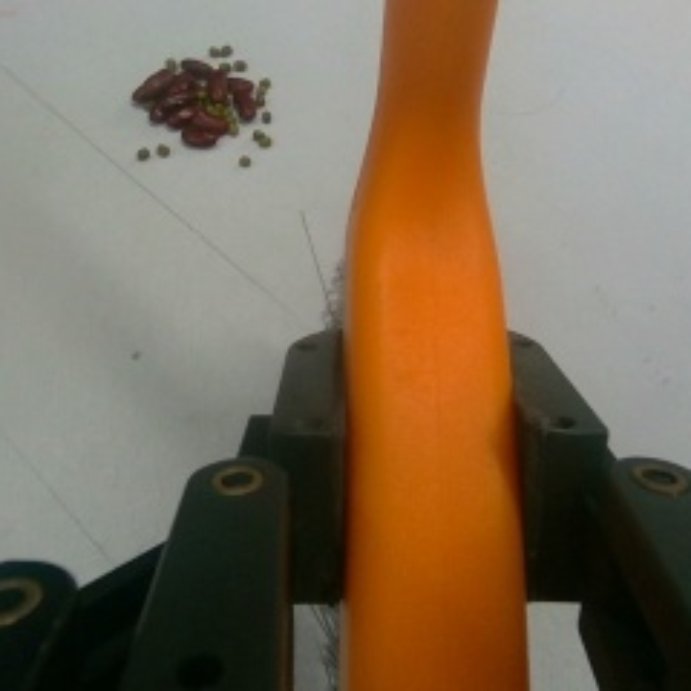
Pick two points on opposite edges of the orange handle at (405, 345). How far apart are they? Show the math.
Real span: about 2.4 cm
Opposite edges: (344, 345), (508, 345)
Apparent span = 508 - 344 = 164 px
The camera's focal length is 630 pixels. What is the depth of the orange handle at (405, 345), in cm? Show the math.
Distance = focal length * real span / apparent span = 630 * 2.4 / 164 = 9.2 cm
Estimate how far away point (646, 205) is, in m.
0.253
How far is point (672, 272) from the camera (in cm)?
23.7
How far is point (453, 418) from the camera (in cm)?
8.3
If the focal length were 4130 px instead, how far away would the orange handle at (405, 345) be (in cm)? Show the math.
Distance = focal length * real span / apparent span = 4130 * 2.4 / 164 = 60.4 cm
